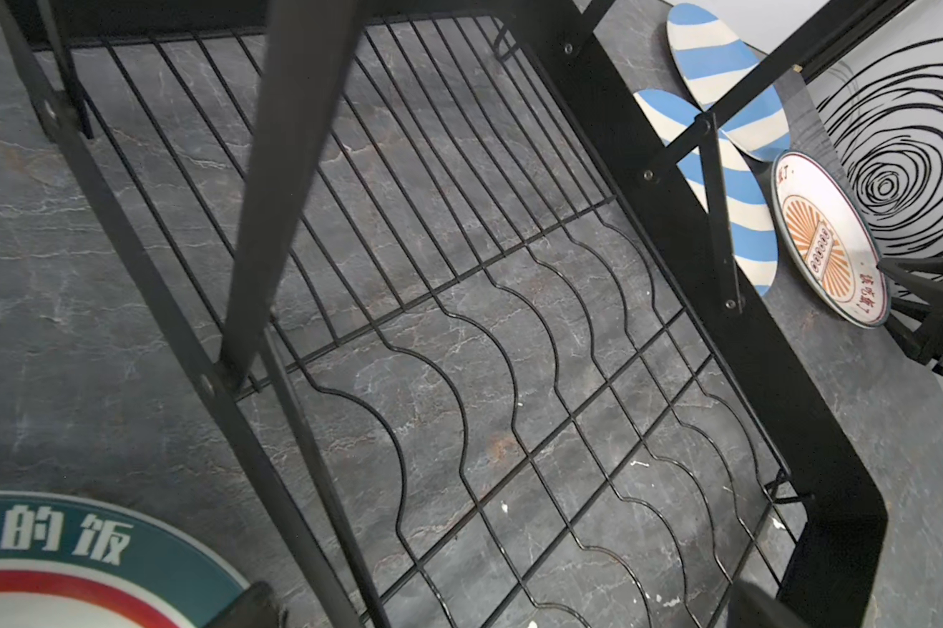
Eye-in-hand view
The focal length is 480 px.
Tell me whether the teal-and-red-rimmed plate seen at (6, 606) is above or below the gripper axis in the wrist view, and how far.
Answer:
Just 4.7 cm down.
Tell me which way, left or right, the TCP should go for the teal-and-red-rimmed plate seen at (6, 606).
Answer:
Should be left.
Say whether the dish rack seen at (526, 371) is less than 30 cm from the pincer tips.
Answer:
yes
